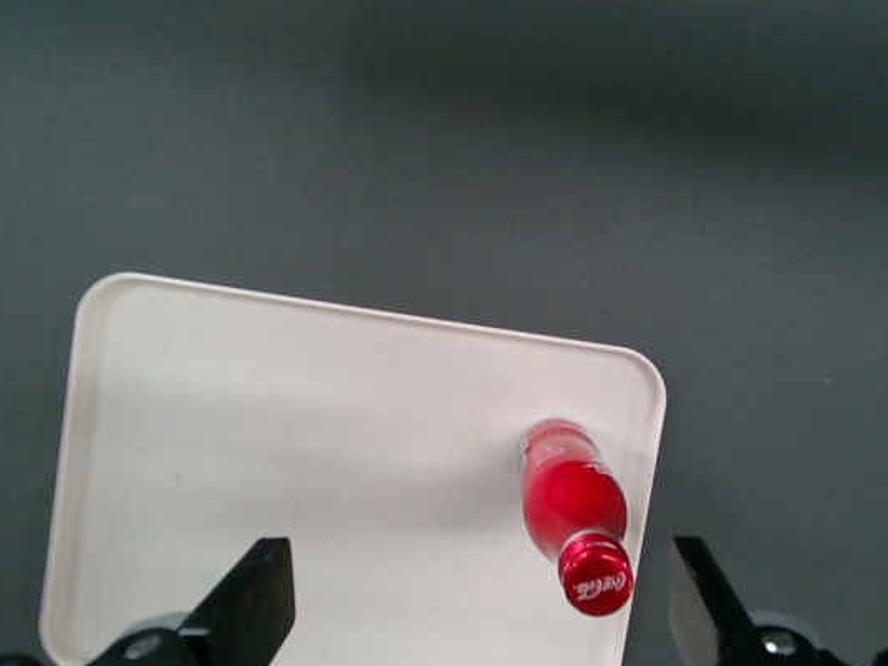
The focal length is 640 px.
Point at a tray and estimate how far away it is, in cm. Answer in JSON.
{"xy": [236, 418], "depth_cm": 39.9}
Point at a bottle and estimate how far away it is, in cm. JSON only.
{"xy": [575, 509], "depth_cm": 27.3}
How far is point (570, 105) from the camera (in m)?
0.400
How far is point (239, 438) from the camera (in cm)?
40.0
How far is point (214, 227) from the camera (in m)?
0.392
